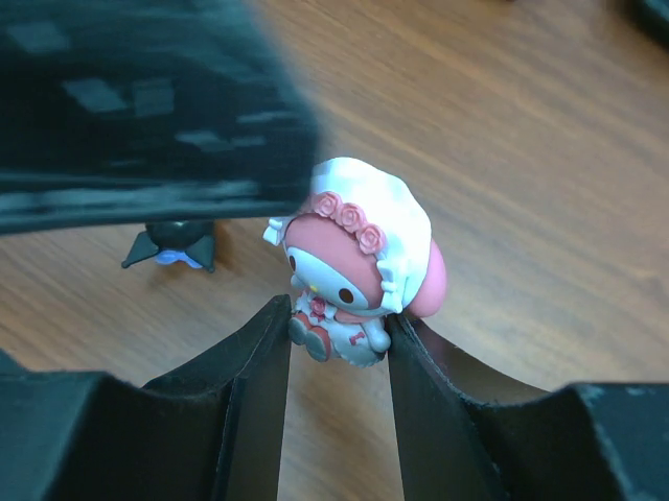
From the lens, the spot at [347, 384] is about 0.227 meters away.
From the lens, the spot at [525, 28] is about 0.273 meters away.
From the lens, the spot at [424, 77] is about 0.266 meters away.
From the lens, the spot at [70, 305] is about 0.236 meters away.
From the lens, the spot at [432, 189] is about 0.250 meters away.
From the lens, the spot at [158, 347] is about 0.231 meters away.
